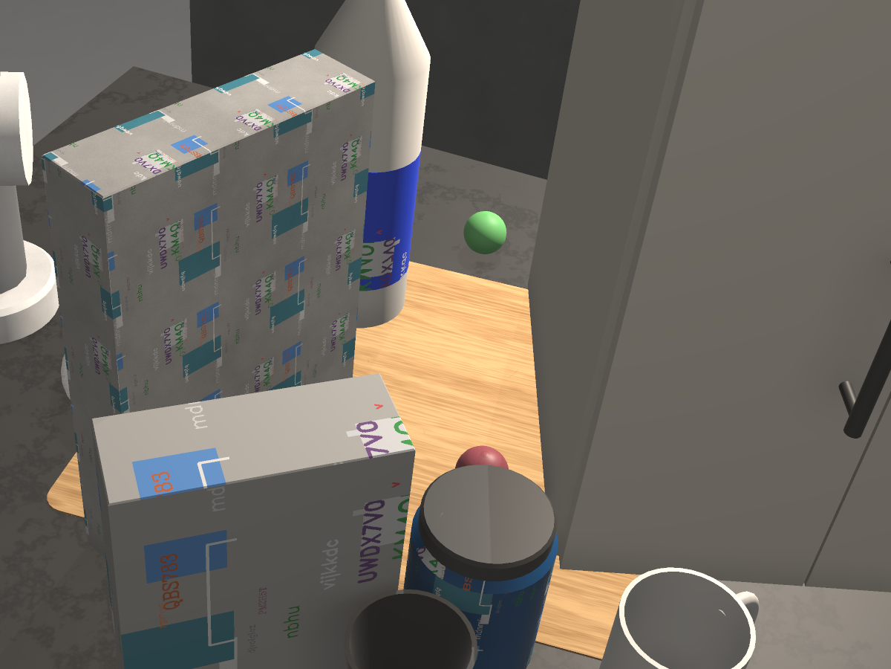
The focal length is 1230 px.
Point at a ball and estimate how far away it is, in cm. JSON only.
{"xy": [485, 233], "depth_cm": 111.9}
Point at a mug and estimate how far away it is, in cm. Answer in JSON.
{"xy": [681, 624], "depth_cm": 76.2}
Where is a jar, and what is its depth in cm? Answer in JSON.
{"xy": [487, 556], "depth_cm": 69.7}
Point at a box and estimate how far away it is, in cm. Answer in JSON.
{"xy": [252, 524], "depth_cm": 63.9}
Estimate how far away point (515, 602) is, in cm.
71.3
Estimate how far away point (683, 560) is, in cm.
85.1
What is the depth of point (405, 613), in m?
0.722
